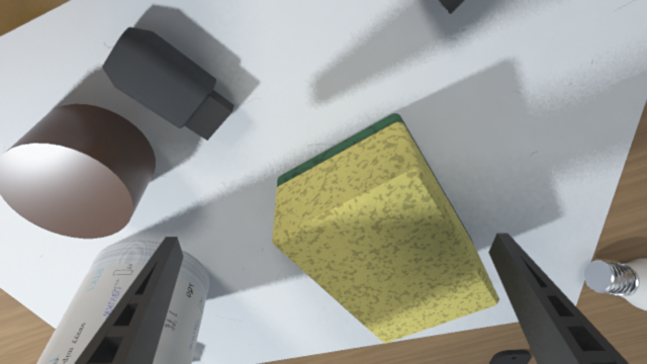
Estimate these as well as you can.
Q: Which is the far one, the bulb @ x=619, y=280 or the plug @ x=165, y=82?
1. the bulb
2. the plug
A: 1.
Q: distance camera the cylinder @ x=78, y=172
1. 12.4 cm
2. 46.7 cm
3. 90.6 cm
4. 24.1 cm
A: 1.
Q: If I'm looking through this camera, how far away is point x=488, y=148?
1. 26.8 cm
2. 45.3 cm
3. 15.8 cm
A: 3.
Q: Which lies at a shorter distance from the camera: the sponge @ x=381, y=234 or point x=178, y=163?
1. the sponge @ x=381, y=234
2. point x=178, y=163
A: 1.
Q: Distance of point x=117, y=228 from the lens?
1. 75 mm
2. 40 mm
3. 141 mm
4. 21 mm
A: 3.
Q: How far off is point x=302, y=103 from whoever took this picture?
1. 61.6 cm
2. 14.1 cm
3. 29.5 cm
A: 2.
